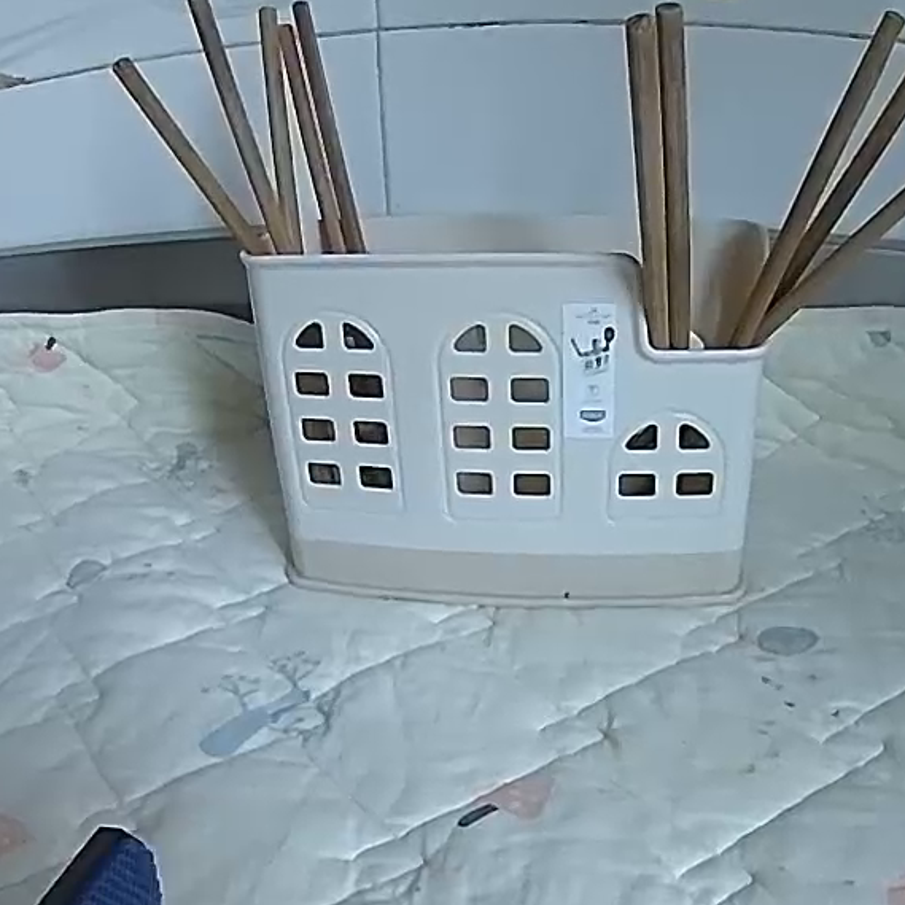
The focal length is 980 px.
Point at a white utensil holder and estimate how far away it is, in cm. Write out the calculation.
Pixel: (477, 419)
Edges: (268, 409), (756, 409)
Size in pixels = 756 - 268 = 488 px
Physical size ≈ 18.8 cm
Distance from the camera = focal length · physical size / size in pixels = 980 · 18.8 / 488 = 37.8 cm
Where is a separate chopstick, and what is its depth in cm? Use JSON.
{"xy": [813, 282], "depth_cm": 32.0}
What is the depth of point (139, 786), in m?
0.307
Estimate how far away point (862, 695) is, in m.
0.343
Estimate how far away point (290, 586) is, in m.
0.409
